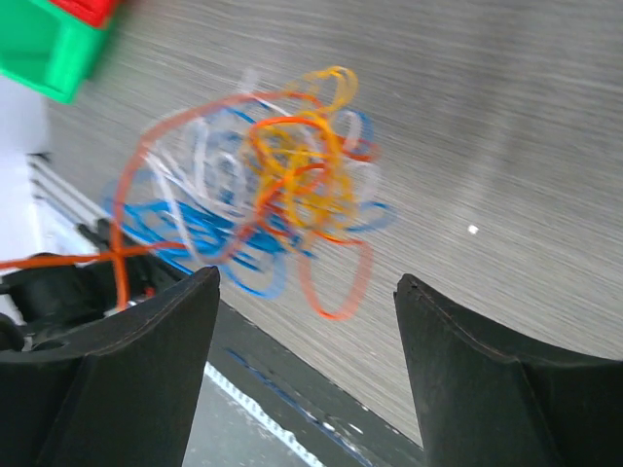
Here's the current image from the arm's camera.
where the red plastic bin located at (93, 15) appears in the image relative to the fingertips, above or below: above
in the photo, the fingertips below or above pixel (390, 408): above
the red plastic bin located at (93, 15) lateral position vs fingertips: left: 0.194 m
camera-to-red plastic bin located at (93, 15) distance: 0.337 m
